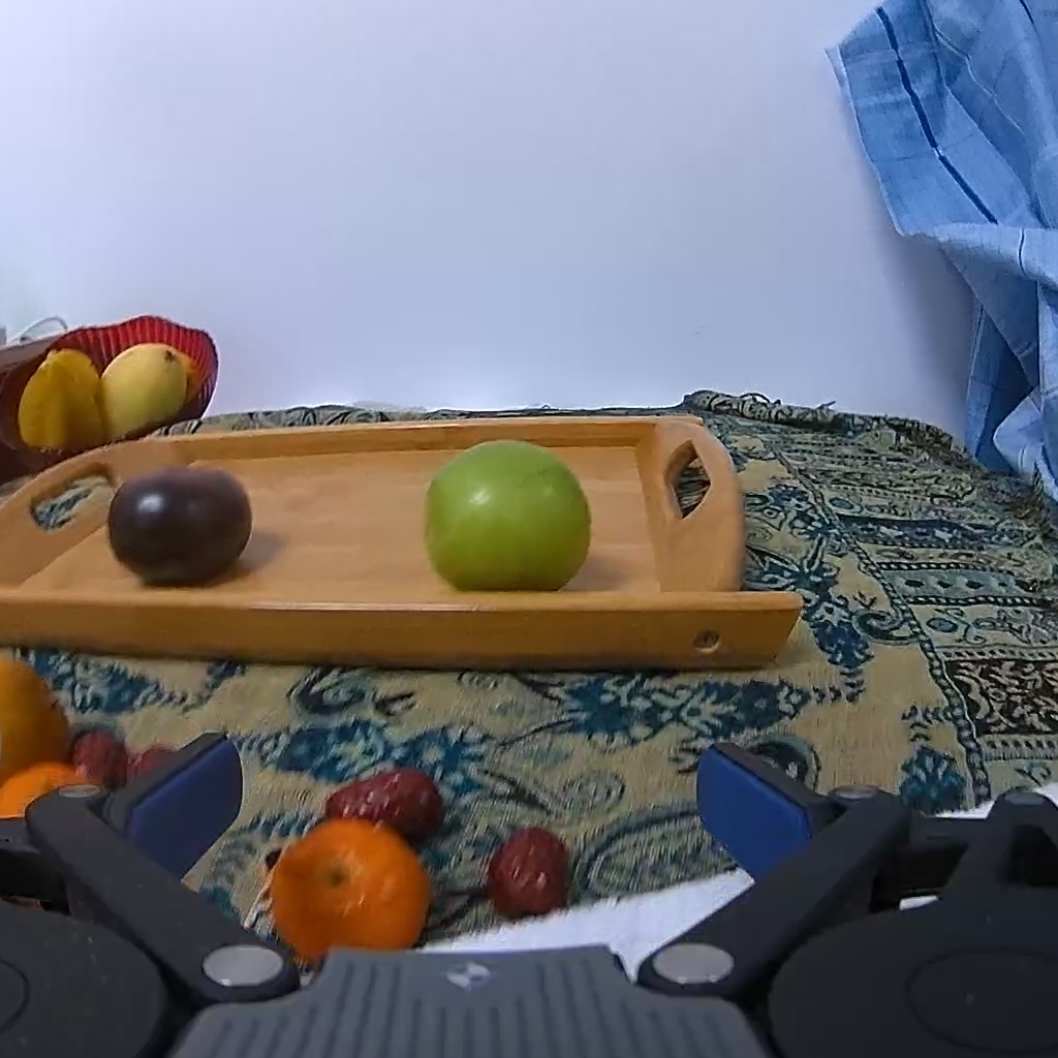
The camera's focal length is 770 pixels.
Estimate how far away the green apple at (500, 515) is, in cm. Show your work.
Actual size ≈ 5.8 cm
Opposite edges: (425, 515), (589, 515)
Apparent size = 589 − 425 = 164 px
Distance = focal length × actual size / apparent size = 770 × 5.8 / 164 = 27.2 cm
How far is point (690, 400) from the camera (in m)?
0.682
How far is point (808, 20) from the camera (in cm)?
58.8
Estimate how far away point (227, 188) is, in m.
0.760
